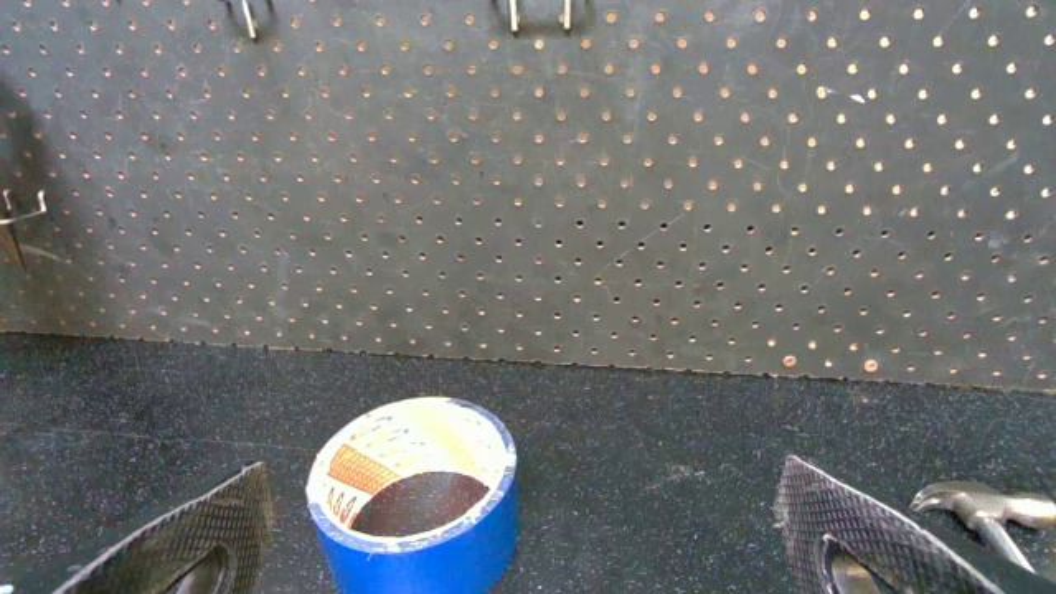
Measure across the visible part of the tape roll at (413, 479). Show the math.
Actual size ~ 8.8 cm
Opposite edges: (307, 495), (515, 495)
Apparent size = 515 - 307 = 208 px
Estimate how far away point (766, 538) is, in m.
0.26
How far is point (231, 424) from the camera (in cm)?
33.6
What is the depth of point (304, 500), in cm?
28.4
